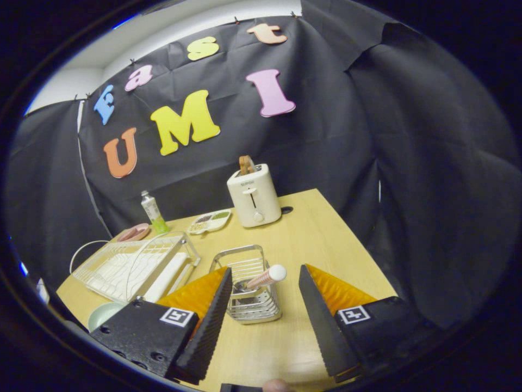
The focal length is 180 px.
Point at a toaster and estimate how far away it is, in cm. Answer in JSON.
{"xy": [254, 194], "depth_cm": 45.7}
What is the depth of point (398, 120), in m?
0.422
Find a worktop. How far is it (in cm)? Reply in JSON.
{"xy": [294, 228], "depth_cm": 43.6}
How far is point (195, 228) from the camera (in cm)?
58.6
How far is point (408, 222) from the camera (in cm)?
56.1
